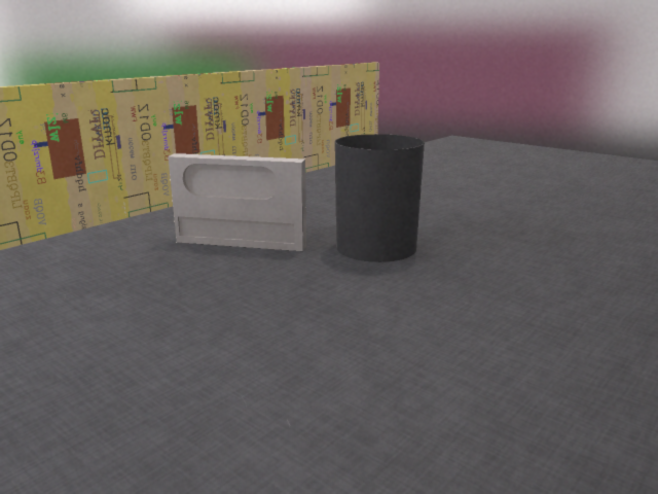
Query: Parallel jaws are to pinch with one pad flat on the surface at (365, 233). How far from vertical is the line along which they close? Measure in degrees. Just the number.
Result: 89
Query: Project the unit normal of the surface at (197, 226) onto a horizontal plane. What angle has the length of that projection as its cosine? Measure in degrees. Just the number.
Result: 0
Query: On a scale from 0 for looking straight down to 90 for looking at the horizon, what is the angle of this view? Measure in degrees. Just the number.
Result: 70
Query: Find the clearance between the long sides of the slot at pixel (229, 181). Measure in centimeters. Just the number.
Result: 4.6
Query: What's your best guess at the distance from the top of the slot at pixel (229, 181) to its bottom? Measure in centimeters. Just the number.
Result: 0.7
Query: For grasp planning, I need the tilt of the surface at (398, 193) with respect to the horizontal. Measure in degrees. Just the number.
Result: 89
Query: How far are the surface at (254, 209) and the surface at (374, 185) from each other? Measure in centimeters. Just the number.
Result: 17.3
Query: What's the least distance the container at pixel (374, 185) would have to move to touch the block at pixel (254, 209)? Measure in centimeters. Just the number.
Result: 3.9
